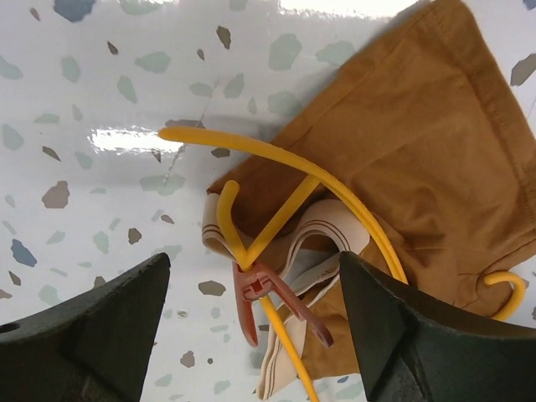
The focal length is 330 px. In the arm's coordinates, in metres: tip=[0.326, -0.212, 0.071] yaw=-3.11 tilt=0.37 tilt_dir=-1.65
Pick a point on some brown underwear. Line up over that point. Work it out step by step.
Brown underwear: pixel (417, 125)
Spot straight below the gripper: (255, 233)
Gap right in the image ≈ 0.084 m
Gap up in the image ≈ 0.050 m
Image right, in the arm's axes = (cos(yaw), sin(yaw)) = (cos(-3.11), sin(-3.11)) = (-1.000, -0.032)
Image up, in the arm's axes = (-sin(yaw), cos(yaw)) = (0.032, -1.000)
Move = gap right × image right + gap up × image up = 0.084 × (-1.000, -0.032) + 0.050 × (0.032, -1.000) = (-0.082, -0.053) m
Target = tip + move = (0.326, -0.212) + (-0.082, -0.053) = (0.244, -0.265) m
Length of the move = √((-0.082)² + (-0.053)²) = 0.098 m
Lined up before the move (within 0.02 m)? 0.098 ≥ 0.02, so no
